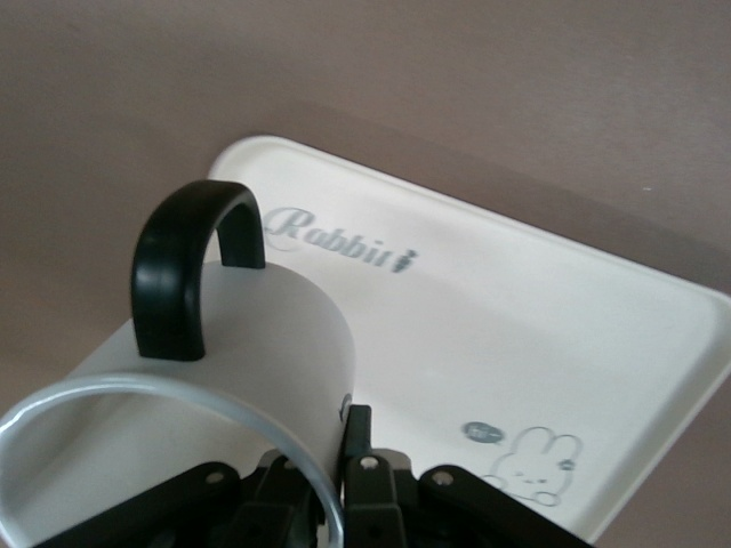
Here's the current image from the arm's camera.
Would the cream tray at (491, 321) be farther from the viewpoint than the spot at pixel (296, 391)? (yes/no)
yes

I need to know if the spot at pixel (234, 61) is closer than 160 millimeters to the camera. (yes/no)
no

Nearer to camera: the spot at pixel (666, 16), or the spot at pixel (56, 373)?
the spot at pixel (666, 16)

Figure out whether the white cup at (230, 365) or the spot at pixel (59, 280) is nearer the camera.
the white cup at (230, 365)

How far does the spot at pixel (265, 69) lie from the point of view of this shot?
221 millimeters

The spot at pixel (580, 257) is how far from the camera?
242 millimeters

